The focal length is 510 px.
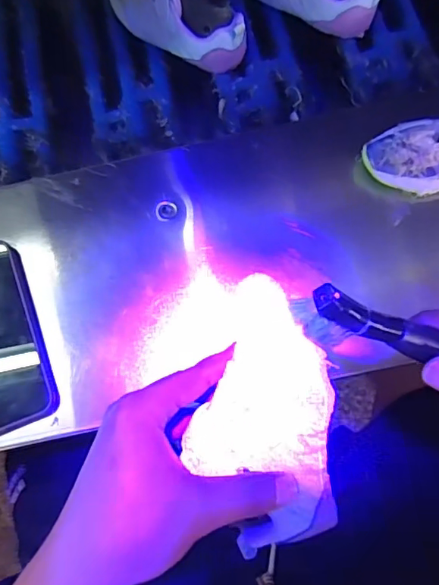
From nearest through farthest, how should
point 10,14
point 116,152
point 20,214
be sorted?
1. point 20,214
2. point 116,152
3. point 10,14

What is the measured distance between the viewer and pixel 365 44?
55.8 centimetres

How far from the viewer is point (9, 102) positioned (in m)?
0.562

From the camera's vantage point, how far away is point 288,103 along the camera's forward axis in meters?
0.545

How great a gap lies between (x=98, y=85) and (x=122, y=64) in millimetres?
37

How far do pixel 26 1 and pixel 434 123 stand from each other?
0.493m

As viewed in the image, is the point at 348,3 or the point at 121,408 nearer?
the point at 121,408

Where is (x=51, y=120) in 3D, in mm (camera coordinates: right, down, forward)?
(-191, -195, 560)

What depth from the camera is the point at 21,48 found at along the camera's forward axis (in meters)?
0.577

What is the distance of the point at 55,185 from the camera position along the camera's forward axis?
1.589 feet

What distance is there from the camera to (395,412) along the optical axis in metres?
0.620

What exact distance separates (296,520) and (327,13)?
1.594 feet

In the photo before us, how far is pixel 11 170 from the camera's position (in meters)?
0.533

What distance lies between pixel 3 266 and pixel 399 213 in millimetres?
363

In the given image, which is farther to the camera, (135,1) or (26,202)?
(135,1)

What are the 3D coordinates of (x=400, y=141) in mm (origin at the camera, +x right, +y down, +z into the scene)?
(157, -132, 447)

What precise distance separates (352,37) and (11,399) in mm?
513

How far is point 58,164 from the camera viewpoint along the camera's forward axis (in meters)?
0.536

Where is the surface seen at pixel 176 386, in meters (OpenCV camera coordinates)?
(-0.025, 0.053, 0.298)

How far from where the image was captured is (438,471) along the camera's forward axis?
0.569 metres

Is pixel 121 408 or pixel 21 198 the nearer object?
pixel 121 408

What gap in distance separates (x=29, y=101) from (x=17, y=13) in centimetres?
12.5

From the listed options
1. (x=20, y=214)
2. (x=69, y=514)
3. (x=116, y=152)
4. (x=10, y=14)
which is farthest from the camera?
(x=10, y=14)
